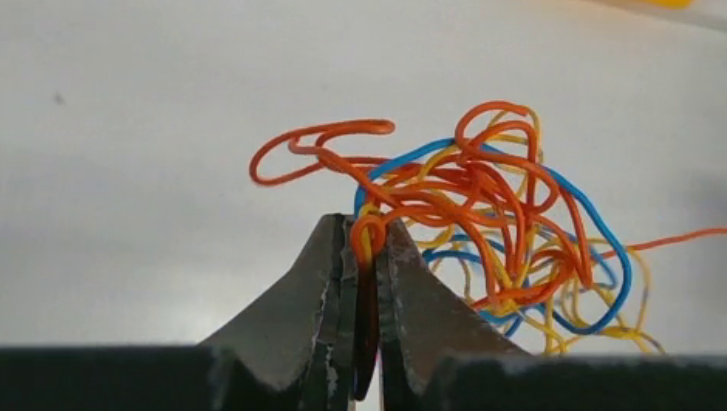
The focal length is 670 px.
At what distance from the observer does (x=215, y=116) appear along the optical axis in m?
0.344

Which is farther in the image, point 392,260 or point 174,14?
point 174,14

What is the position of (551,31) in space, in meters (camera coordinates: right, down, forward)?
(0.123, -0.114, 0.430)

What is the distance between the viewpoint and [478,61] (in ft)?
1.335

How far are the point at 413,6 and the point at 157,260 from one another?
0.205m

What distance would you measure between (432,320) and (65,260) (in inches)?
10.57

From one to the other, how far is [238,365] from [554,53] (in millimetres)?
426

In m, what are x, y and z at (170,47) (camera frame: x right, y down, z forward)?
(-0.098, -0.081, 0.339)

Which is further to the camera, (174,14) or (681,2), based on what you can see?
(681,2)

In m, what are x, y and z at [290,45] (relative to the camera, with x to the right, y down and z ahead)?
(-0.040, -0.088, 0.363)

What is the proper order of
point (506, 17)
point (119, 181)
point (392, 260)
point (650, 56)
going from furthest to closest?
point (650, 56)
point (506, 17)
point (119, 181)
point (392, 260)

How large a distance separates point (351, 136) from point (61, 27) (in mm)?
156

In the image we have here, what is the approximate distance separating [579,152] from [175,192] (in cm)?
25.1

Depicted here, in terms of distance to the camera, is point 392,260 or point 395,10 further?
point 395,10

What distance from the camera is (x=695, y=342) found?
44.9 cm

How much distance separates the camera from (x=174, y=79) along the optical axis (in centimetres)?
33.8

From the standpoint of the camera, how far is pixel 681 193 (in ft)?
1.498

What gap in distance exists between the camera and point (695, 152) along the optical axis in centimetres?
46.5

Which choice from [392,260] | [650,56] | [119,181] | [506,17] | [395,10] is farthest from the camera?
[650,56]

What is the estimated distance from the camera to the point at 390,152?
14.90 inches

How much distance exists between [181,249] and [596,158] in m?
0.266

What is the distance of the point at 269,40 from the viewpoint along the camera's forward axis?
1.177 ft

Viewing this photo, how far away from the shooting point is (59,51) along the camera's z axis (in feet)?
1.048
